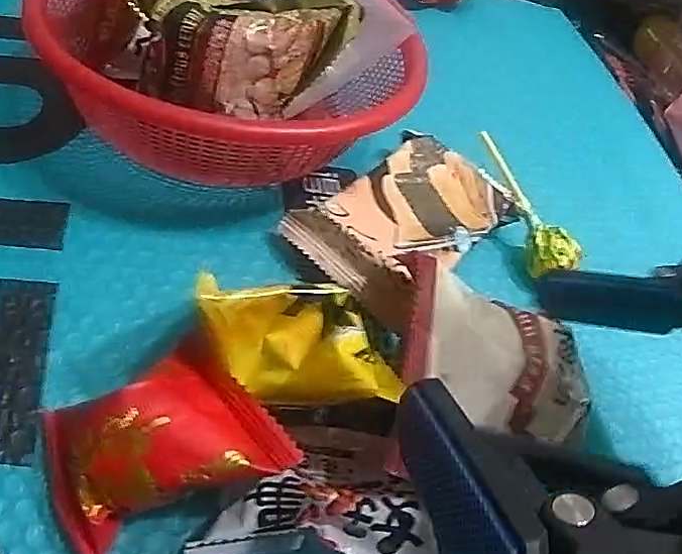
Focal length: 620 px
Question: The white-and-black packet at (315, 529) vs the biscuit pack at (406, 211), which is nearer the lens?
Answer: The white-and-black packet

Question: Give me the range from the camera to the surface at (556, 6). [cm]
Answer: 49.8 cm

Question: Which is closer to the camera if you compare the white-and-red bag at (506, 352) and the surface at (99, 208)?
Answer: The white-and-red bag at (506, 352)

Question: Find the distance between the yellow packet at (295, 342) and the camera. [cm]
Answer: 16.4 cm

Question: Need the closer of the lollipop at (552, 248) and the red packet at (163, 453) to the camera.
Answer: The red packet

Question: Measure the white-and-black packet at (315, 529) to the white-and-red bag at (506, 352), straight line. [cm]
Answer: 7.3 cm

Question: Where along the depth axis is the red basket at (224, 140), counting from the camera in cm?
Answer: 19.8 cm

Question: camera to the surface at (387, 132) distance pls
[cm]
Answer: 31.2 cm

